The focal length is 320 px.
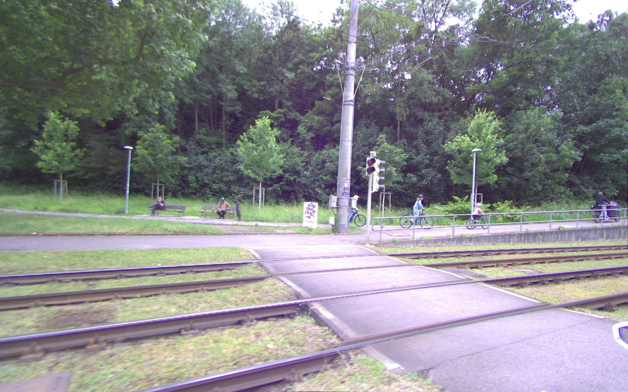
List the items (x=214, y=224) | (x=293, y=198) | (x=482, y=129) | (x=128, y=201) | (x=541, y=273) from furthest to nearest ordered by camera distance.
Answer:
(x=293, y=198)
(x=128, y=201)
(x=482, y=129)
(x=214, y=224)
(x=541, y=273)

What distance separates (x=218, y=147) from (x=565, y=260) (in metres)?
32.6

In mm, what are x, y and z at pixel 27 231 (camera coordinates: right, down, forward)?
(-8727, 970, 9741)

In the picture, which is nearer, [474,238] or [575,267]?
[575,267]

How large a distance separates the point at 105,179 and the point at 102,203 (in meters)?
13.4

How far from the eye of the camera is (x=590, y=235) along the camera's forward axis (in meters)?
16.6

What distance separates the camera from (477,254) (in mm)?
10608

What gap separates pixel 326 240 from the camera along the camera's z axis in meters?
11.0

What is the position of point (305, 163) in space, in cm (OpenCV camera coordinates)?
(-124, -367, 3479)

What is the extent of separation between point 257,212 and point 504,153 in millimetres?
17703

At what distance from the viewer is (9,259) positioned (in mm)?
6526

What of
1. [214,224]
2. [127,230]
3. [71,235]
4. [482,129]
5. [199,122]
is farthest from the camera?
[199,122]

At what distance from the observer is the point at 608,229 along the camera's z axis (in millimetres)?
17153

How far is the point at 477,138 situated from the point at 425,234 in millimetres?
11088

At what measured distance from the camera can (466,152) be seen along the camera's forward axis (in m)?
20.8

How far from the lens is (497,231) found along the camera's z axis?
14.3 m

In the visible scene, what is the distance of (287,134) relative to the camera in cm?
3384

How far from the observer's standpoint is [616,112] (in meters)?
23.0

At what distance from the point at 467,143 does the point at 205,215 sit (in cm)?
1656

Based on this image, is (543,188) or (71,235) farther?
(543,188)

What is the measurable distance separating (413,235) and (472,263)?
394 cm

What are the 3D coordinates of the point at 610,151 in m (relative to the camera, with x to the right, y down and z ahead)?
(22.89, -3.49, 25.10)

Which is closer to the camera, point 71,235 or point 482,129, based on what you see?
point 71,235
